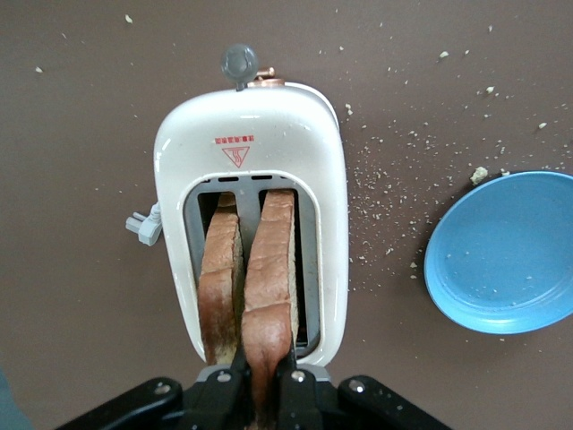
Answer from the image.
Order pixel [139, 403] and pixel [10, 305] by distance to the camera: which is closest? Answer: pixel [139, 403]
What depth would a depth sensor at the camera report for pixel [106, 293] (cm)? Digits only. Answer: 45.3
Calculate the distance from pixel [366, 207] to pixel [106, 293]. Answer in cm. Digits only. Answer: 35.0
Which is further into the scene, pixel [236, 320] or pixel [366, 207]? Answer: pixel [366, 207]
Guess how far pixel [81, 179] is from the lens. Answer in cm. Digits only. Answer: 39.7
